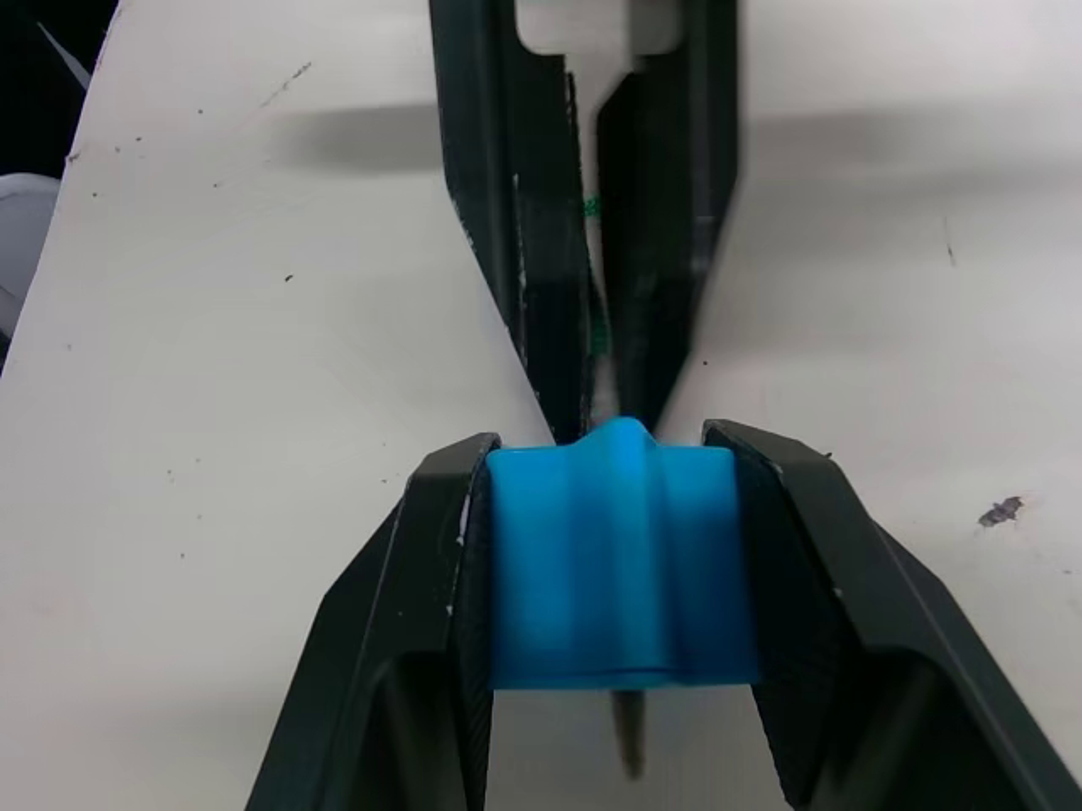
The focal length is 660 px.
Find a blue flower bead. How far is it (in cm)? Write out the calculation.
Position in the image: (612, 566)
Opposite edges: (622, 418), (624, 690)
Size in the image = sqrt((624 - 622)^2 + (690 - 418)^2) = 272 px
Physical size ≈ 3.0 cm
Depth = focal length * physical size / size in the image = 660 * 3.0 / 272 = 7.3 cm
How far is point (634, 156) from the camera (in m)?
0.084
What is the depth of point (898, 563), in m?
0.063
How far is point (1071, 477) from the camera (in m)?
0.098
